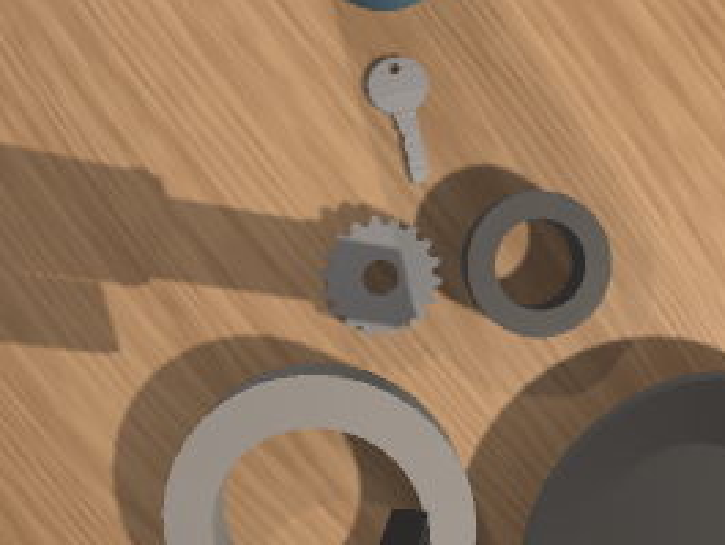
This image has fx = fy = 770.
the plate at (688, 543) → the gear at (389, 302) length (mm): 157
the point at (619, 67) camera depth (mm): 274
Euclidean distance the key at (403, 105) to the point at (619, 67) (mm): 83
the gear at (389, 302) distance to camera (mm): 267
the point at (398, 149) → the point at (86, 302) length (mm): 128
